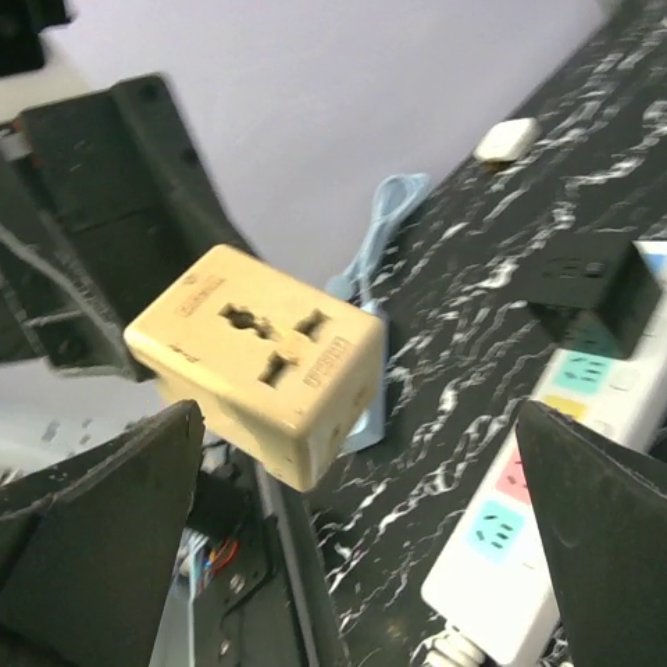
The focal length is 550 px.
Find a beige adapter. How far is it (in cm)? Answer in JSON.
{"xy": [278, 360], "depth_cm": 15.6}
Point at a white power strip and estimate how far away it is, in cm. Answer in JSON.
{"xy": [488, 584], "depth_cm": 32.9}
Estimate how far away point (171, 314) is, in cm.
16.4
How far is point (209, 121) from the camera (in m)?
0.669
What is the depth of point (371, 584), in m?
0.427
